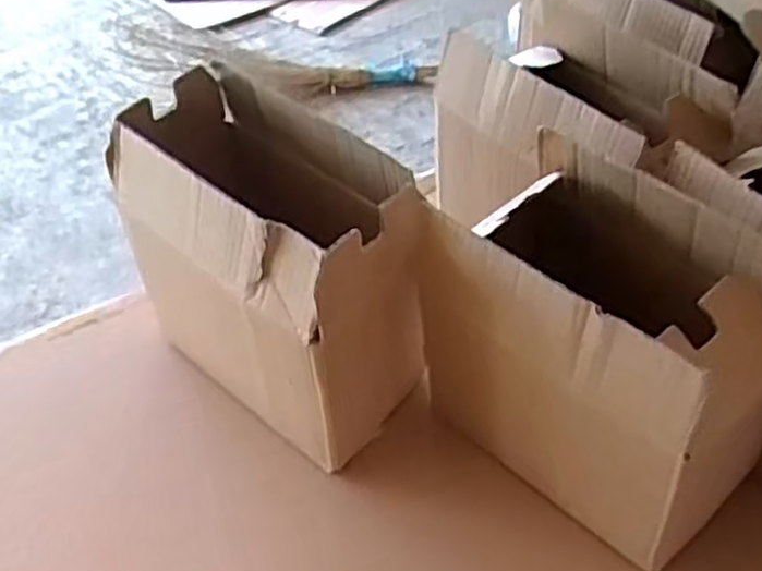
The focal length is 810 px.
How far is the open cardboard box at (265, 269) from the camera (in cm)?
65.1
